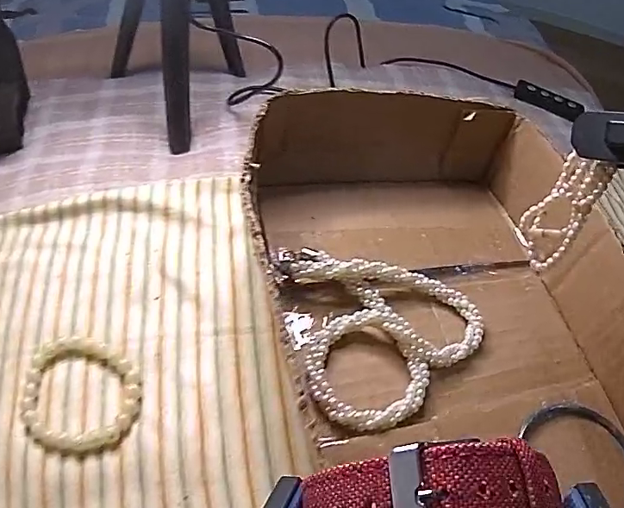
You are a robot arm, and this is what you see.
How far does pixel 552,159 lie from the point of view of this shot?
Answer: 11.3 in.
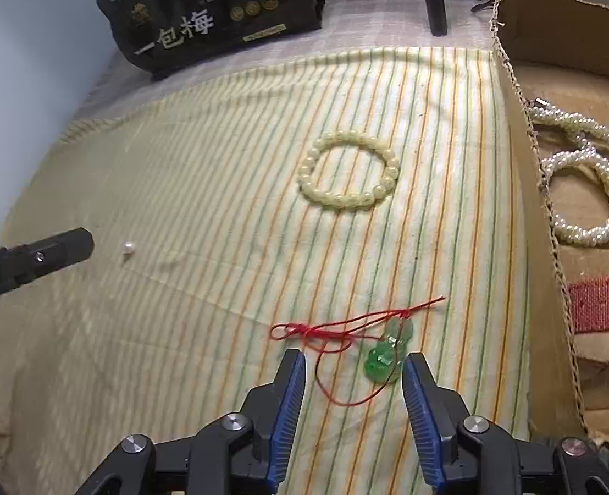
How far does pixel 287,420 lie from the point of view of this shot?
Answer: 3.3 in.
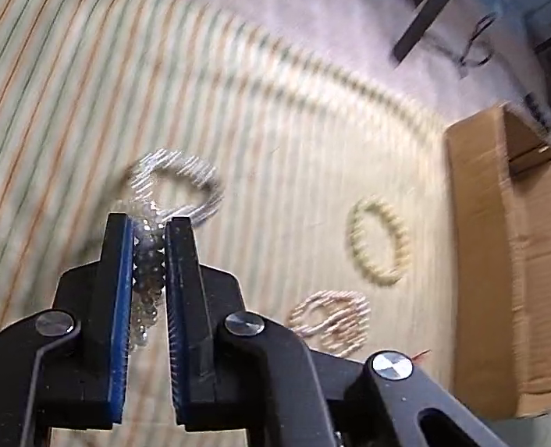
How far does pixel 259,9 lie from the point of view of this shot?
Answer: 12.7 in.
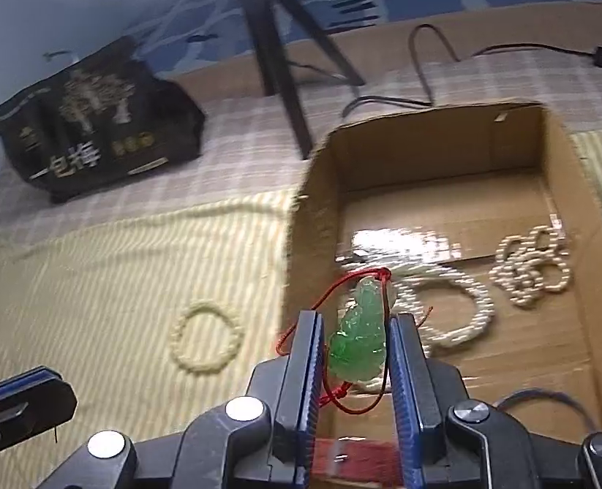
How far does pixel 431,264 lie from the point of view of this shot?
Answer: 11.1 in.
